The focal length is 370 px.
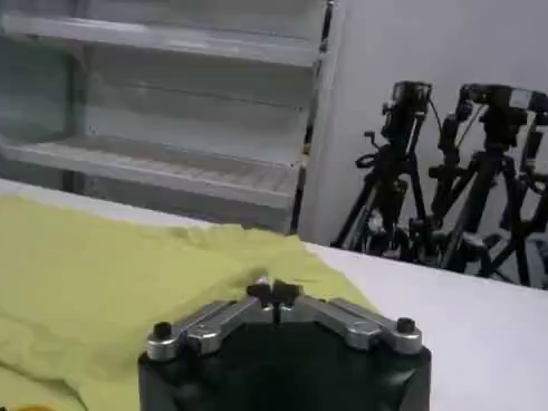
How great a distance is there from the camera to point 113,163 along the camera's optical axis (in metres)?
1.042

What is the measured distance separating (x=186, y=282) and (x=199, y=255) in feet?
0.212

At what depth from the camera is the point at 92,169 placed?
105.2 cm

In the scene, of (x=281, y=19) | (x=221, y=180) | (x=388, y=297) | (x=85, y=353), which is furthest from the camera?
(x=281, y=19)

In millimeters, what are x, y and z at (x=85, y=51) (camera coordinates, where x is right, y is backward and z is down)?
(-702, -1354, -570)

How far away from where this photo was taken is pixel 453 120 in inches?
38.95

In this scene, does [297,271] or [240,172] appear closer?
[297,271]

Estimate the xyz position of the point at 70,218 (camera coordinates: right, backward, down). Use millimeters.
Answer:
(-268, -477, 17)

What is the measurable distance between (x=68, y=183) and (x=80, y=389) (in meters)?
1.417

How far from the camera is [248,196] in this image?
3.214ft

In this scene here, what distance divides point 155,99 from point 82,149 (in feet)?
1.048

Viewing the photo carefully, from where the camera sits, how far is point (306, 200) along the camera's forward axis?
54.29 inches

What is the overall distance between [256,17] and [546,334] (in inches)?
48.22

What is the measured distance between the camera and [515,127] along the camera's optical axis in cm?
98.8

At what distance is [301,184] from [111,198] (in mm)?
927

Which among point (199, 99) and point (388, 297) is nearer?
point (388, 297)

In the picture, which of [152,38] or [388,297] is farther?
[152,38]

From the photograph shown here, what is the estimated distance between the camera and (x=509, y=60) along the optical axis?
132.0 centimetres

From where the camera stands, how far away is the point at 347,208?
1.474m

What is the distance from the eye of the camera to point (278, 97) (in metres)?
1.279

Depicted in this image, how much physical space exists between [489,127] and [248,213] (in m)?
0.805

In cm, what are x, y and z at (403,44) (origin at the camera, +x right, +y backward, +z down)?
(46.2, -133.9, -57.5)

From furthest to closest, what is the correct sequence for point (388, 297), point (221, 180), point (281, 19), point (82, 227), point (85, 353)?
point (281, 19) > point (221, 180) > point (82, 227) > point (388, 297) > point (85, 353)
